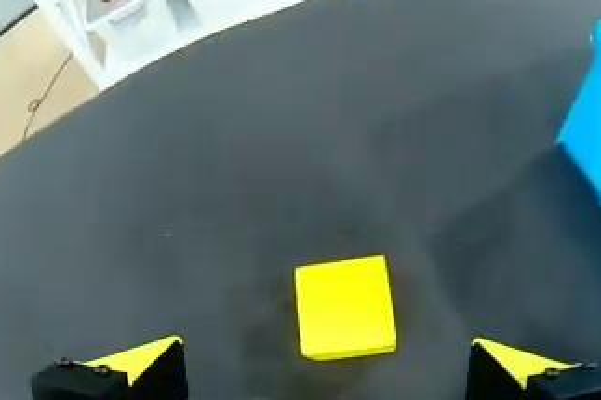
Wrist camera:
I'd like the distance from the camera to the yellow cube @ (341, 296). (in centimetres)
~12.6 centimetres
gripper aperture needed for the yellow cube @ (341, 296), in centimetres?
~3.0 centimetres
